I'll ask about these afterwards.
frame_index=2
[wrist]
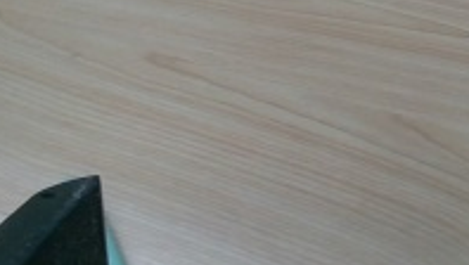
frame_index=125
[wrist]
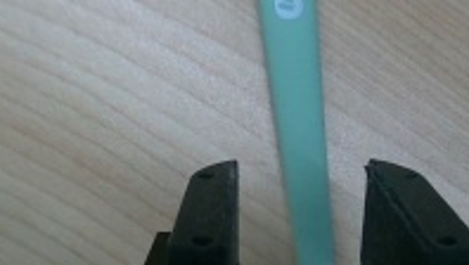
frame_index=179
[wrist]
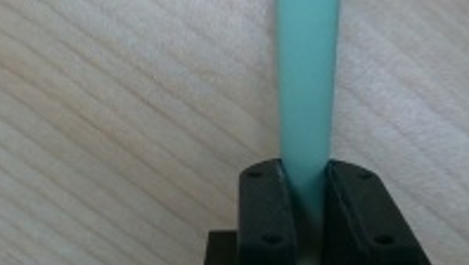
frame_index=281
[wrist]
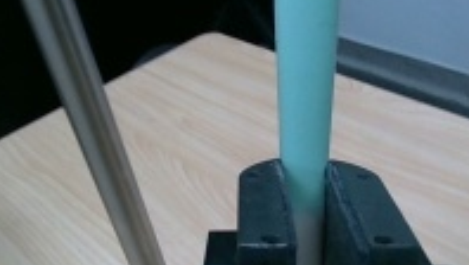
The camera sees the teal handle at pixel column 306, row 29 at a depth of 8.2 centimeters.
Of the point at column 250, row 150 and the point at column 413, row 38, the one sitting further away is the point at column 413, row 38.
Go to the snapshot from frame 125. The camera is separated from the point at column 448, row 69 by 13.4 centimeters.
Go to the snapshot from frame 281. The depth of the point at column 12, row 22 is 114.8 centimeters.
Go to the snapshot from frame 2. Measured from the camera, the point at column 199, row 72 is 23.7 centimeters away.
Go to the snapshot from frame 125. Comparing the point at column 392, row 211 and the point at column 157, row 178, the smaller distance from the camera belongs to the point at column 392, row 211.
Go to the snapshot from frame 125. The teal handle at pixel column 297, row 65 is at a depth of 13.1 centimeters.
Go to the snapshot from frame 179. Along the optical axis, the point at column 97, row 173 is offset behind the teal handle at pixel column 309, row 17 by 3.4 centimeters.
